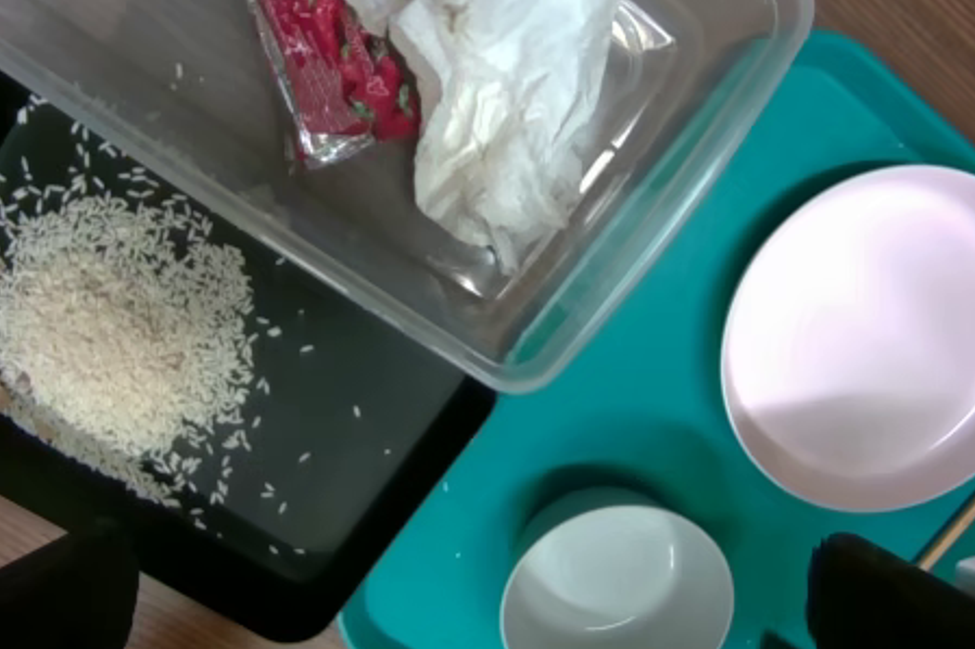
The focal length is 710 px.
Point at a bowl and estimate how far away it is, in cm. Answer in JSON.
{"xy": [619, 582], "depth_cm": 40.6}
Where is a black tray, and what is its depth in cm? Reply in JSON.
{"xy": [279, 600], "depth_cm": 38.4}
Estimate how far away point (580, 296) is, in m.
0.295
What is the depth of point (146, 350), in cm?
35.9
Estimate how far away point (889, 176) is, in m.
0.352
